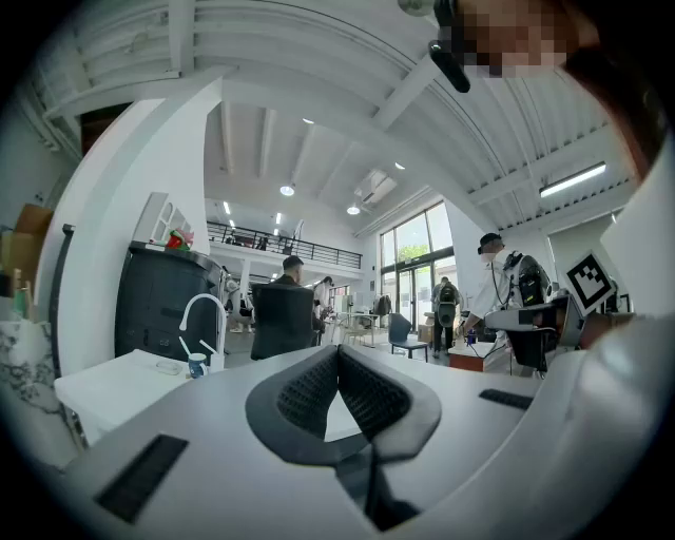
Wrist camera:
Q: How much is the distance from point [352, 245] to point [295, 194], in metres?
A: about 3.771 m
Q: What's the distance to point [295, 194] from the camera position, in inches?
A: about 265.2 in
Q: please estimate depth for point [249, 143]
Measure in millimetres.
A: about 4483 mm
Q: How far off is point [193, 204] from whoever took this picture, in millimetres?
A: about 2191 mm
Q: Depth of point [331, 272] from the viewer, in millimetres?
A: about 7434 mm
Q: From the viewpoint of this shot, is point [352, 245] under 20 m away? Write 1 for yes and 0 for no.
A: 1
